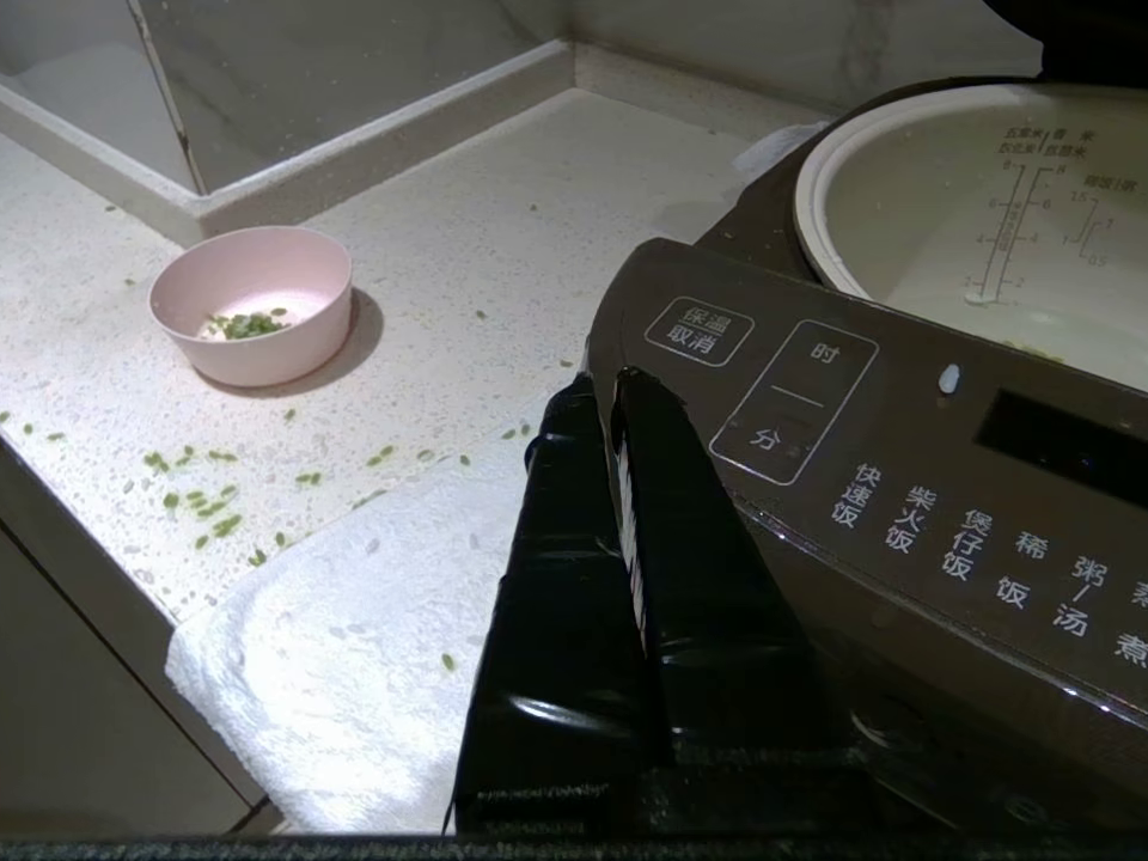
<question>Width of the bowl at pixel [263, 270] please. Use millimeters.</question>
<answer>It measures about 118 mm.</answer>
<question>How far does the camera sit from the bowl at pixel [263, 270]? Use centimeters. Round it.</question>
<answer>Somewhere near 50 cm.</answer>
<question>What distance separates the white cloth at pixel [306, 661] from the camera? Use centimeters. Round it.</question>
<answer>Roughly 33 cm from the viewpoint.</answer>
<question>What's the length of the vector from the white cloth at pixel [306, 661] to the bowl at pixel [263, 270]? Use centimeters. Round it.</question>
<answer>28 cm</answer>
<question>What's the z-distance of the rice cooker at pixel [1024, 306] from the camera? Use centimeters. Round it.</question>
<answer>It's roughly 38 cm from the lens.</answer>
